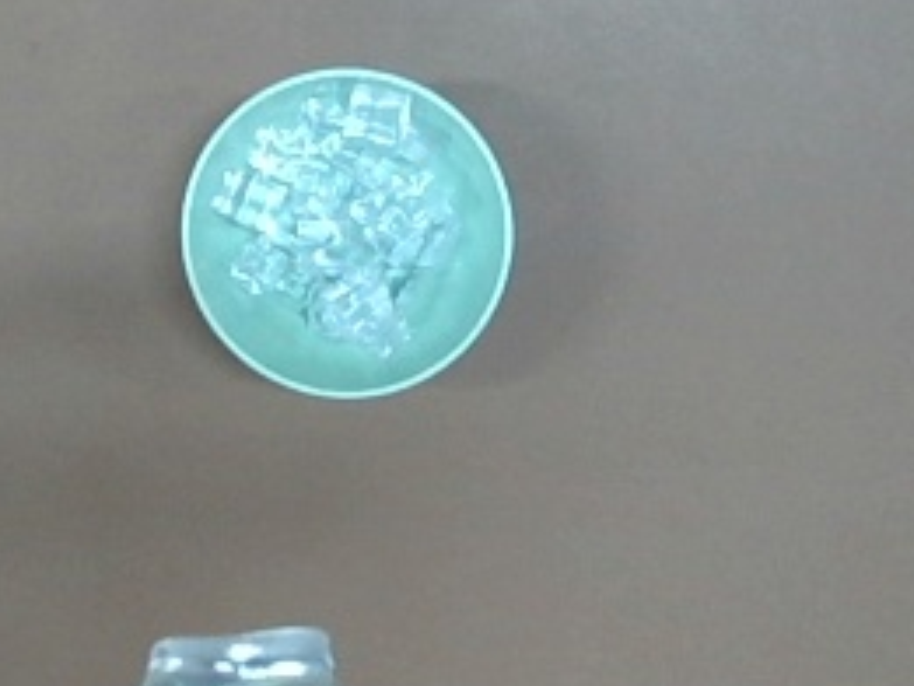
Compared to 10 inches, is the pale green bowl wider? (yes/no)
No.
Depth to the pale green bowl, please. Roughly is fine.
About 22 inches.
